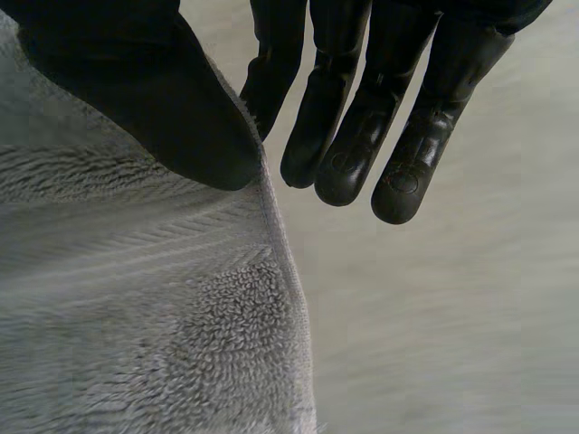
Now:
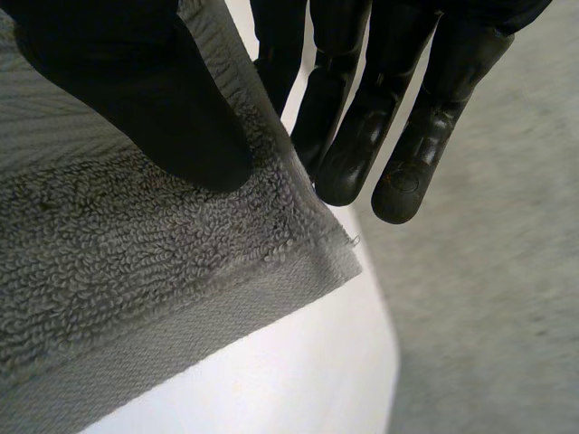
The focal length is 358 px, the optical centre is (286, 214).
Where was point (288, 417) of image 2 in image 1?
out of view
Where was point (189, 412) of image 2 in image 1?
out of view
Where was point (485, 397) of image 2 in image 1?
out of view
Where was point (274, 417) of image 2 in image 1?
out of view
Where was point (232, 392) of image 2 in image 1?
out of view
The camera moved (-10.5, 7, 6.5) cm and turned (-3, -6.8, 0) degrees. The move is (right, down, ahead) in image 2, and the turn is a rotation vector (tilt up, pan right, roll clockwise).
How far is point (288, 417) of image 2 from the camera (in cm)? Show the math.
Match in image 1: out of view, so can't triangulate
Estimated depth ≈ 26.9 cm
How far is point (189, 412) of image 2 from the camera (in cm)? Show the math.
Match in image 1: out of view, so can't triangulate
Estimated depth ≈ 19.2 cm
